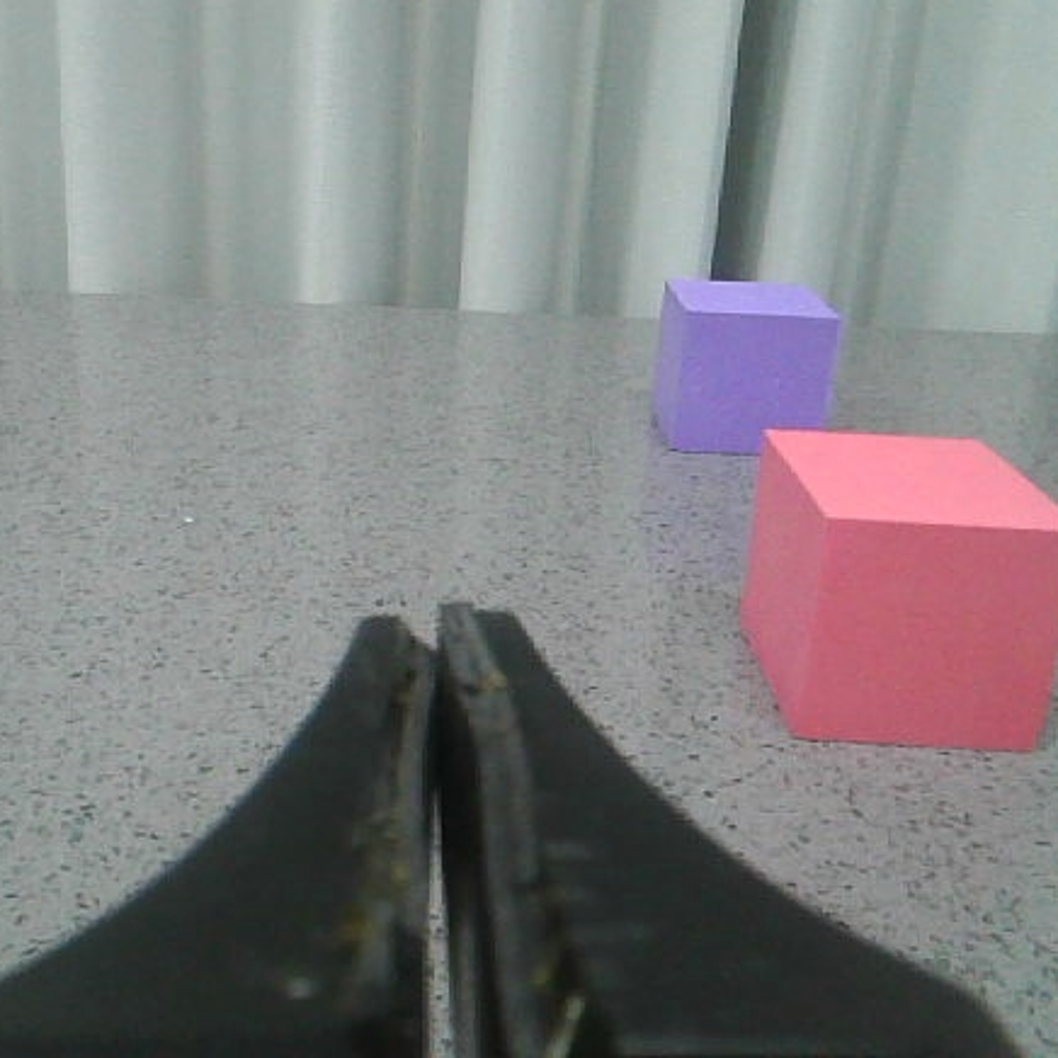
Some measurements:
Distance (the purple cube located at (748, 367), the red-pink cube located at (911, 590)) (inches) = 8.0
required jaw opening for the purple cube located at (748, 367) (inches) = 2.9
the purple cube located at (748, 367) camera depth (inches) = 18.8
